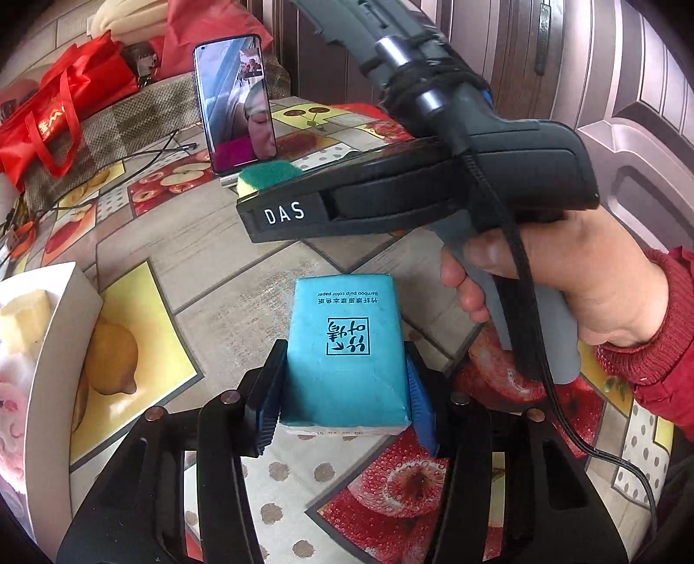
I'm curious how wide the teal tissue pack is.
[A] 4.7 cm
[B] 10.0 cm
[C] 3.2 cm
[D] 6.9 cm
Answer:
A
How far does the propped phone lie from the point of view of this shot?
[A] 33.2 cm
[B] 58.3 cm
[C] 18.9 cm
Answer:
C
How far is it from the teal tissue pack at (345, 382) over to the propped phone at (230, 69)?
[A] 29.7 cm
[B] 43.3 cm
Answer:
A
